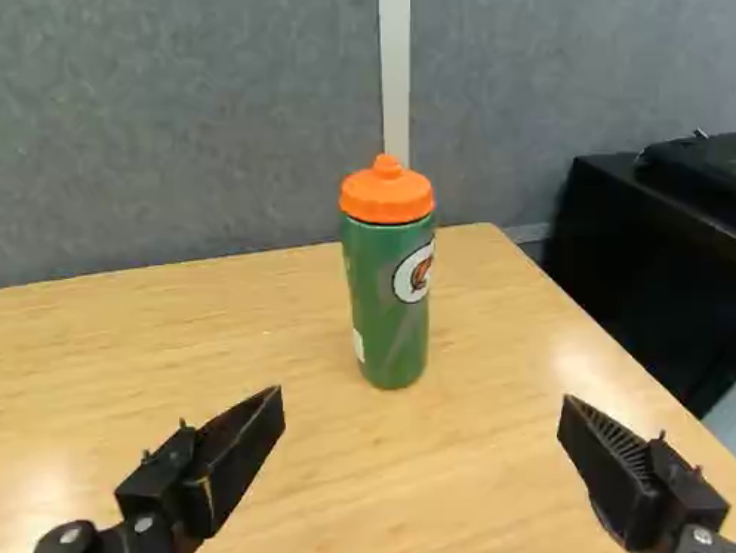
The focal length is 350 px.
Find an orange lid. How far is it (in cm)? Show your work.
Position in the image: (387, 197)
Endpoints: (342, 189), (431, 189)
Size in pixels = 431 - 342 = 89 px
True size: about 6.5 cm
Depth = focal length * true size / size in pixels = 350 * 6.5 / 89 = 25.6 cm
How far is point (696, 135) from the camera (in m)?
0.597
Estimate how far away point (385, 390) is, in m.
0.375
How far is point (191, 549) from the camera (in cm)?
11.4
